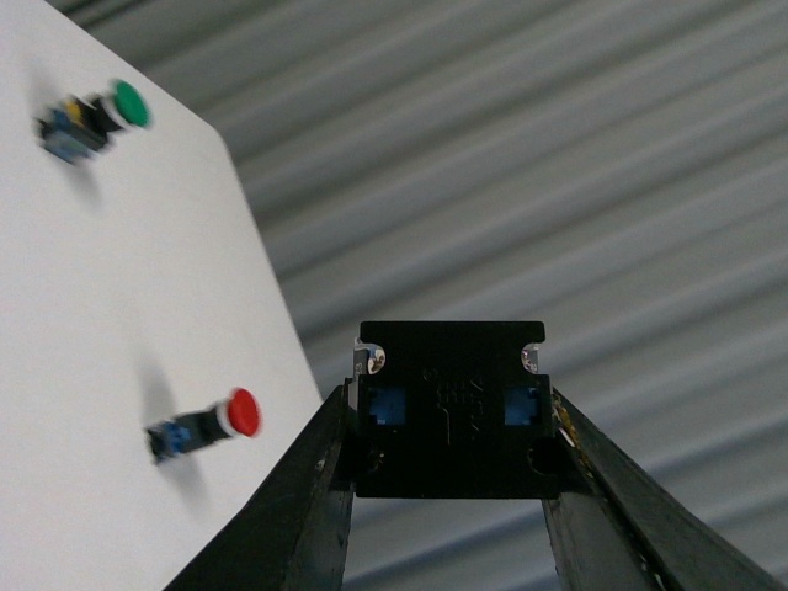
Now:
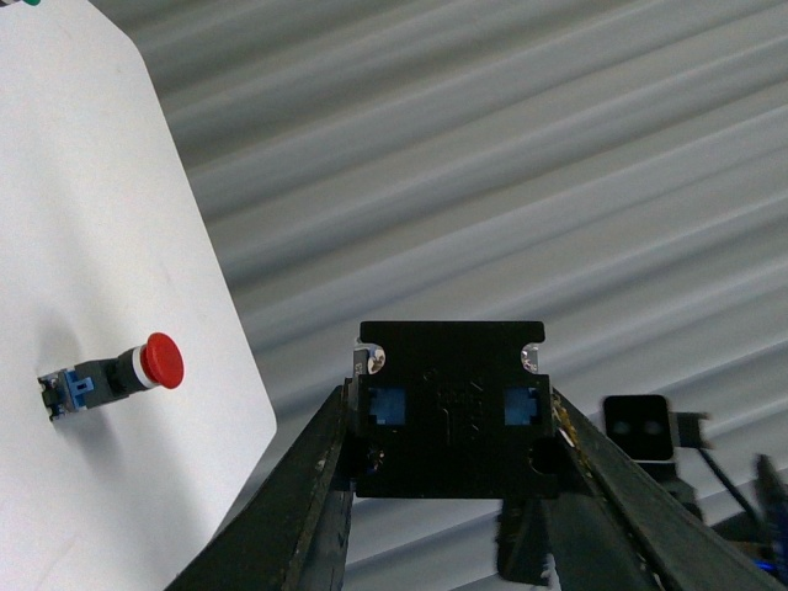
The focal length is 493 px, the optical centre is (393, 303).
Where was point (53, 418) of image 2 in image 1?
[157, 462]
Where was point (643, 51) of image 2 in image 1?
[697, 87]
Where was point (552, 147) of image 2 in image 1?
[608, 188]
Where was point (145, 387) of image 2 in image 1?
[229, 435]
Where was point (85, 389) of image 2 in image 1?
[181, 438]
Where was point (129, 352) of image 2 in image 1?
[215, 405]
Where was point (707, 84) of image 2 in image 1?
[771, 112]
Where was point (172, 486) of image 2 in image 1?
hidden
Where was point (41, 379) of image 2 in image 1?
[146, 429]
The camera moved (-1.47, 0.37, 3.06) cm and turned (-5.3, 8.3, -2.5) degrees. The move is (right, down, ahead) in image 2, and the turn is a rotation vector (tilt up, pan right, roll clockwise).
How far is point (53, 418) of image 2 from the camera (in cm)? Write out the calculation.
Same point in image 1: (157, 462)
Lens distortion: small
Corrected for the turn = (157, 462) rotated by (5.3, -8.3, 2.5) degrees = (63, 412)
Parallax in x = 63 − 53 = 10 px
Pixels from centre = 63 − 393 = -330 px
Depth = (focal length × move right − pixels from centre × move ahead) / parallax = (493 × (-1.47) − (-330) × 3.06) / 10 = (-724.71 − (-1009.8)) / 10 = 285.09 / 10 = 28.5 cm
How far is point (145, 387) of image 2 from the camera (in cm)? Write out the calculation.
Same point in image 1: (229, 435)
Lens distortion: small
Corrected for the turn = (229, 435) rotated by (5.3, -8.3, 2.5) degrees = (144, 385)
Parallax in y = 385 − 387 = -2 px, too small to triangulate
Depth by eye ≈ 29.3 cm
